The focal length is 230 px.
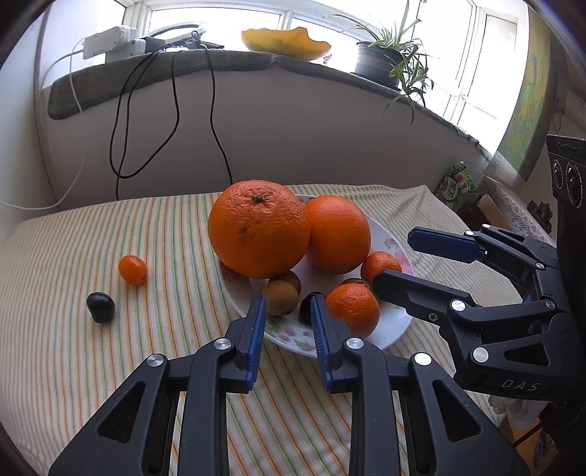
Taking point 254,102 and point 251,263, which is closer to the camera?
point 251,263

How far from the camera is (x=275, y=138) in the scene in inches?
15.97

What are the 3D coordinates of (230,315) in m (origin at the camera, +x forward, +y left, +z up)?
(0.167, 0.045, -0.056)

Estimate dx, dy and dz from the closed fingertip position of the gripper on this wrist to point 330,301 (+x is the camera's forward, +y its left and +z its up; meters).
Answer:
(0.009, -0.027, -0.002)

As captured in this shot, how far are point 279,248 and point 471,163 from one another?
1047 mm

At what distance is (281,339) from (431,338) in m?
0.155

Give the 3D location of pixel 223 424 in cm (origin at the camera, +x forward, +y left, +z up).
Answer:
(5.0, 2.0, -5.5)

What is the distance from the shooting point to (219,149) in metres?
0.378

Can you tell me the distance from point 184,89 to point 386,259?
0.375 meters

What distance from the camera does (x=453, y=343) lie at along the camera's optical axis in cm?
7.0

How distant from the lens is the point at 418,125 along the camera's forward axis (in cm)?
49.1

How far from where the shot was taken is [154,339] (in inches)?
5.32

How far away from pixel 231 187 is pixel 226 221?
0.030 meters

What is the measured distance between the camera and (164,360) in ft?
0.210

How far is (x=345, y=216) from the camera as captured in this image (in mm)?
176

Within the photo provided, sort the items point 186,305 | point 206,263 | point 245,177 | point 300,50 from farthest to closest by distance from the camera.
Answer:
point 245,177 > point 300,50 > point 206,263 > point 186,305

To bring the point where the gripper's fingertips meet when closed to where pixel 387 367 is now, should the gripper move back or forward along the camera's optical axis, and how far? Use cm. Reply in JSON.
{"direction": "back", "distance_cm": 6.2}

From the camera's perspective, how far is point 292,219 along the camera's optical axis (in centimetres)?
14.5

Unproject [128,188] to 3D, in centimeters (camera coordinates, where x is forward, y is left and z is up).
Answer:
(34.2, 30.8, 10.6)

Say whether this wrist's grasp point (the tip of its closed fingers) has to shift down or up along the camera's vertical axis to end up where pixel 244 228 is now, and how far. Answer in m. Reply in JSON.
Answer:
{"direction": "up", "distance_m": 0.044}

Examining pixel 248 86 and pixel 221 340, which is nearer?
pixel 221 340

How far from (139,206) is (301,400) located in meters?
0.266

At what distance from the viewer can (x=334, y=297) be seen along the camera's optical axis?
0.457 ft

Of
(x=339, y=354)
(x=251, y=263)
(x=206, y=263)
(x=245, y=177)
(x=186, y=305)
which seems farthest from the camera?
(x=245, y=177)

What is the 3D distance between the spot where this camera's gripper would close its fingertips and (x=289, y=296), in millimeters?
10

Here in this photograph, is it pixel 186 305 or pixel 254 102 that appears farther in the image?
pixel 254 102

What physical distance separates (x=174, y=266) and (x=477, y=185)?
132.3cm
